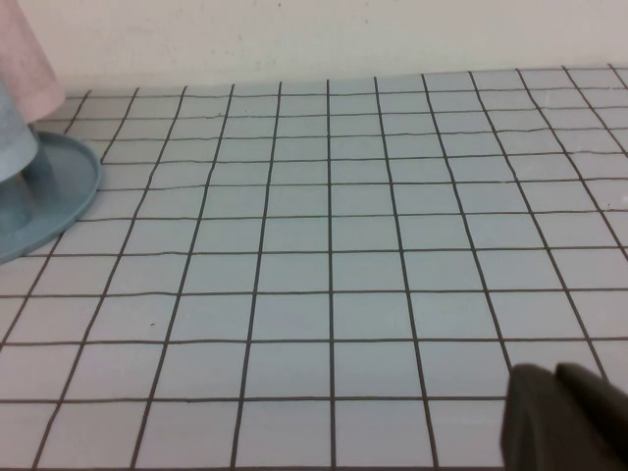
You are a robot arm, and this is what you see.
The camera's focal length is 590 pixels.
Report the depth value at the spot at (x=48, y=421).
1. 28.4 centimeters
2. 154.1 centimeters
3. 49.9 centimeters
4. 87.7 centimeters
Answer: 1.
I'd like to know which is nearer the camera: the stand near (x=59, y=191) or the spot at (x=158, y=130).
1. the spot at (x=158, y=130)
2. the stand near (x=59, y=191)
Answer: 2.
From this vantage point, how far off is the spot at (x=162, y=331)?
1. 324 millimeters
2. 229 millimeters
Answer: 1.
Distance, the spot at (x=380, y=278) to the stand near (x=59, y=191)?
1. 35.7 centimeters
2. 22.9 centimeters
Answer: 2.
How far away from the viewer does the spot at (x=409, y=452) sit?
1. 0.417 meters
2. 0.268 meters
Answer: 2.
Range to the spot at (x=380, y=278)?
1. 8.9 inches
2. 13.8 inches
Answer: 2.
